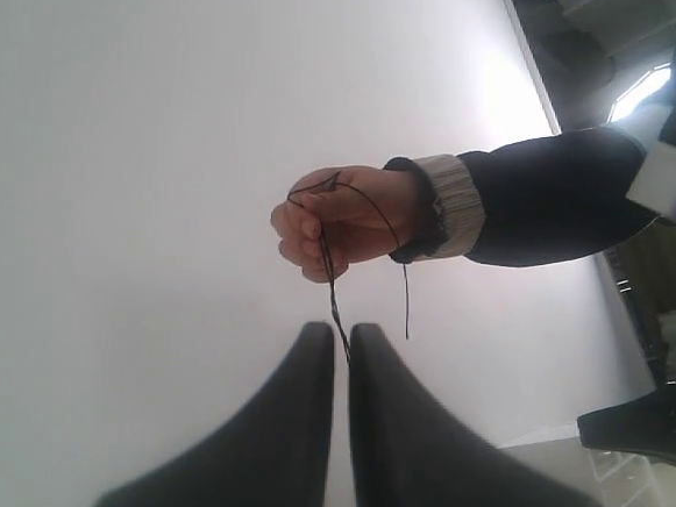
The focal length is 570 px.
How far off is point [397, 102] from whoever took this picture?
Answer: 1485 mm
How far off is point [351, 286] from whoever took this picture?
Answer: 1189 mm
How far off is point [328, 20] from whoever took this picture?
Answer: 1351 mm
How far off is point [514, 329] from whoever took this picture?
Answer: 1687 mm
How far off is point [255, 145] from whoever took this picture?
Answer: 1050 mm
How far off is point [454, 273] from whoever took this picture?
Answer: 1527 mm
